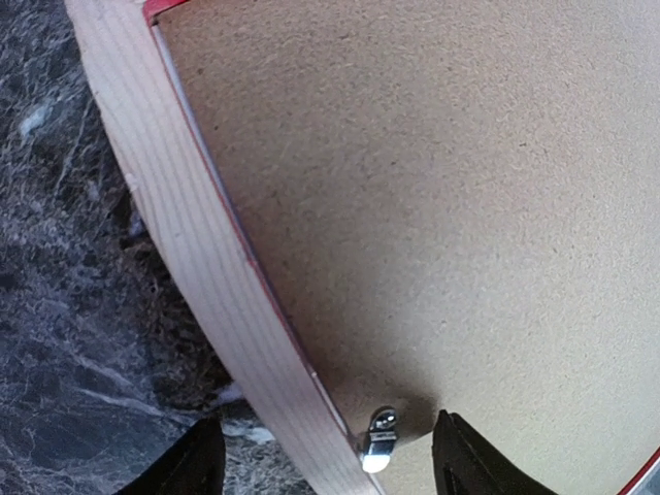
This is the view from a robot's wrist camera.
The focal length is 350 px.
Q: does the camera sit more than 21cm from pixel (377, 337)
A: Nope.
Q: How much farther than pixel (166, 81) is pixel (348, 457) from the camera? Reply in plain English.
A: Looks like 3.2cm.
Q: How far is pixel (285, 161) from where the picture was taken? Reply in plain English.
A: About 8.4cm.
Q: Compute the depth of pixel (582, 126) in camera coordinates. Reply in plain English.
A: About 9.9cm.
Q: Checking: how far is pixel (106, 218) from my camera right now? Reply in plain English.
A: It's 7.7cm away.
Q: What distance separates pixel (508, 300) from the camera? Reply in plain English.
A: It's about 10.5cm away.
